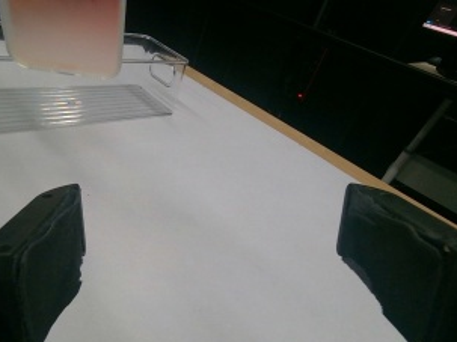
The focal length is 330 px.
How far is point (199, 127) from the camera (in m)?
0.433
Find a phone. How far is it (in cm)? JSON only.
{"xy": [64, 33], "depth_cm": 21.3}
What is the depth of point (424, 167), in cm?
147.3
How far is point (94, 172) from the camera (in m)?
0.299
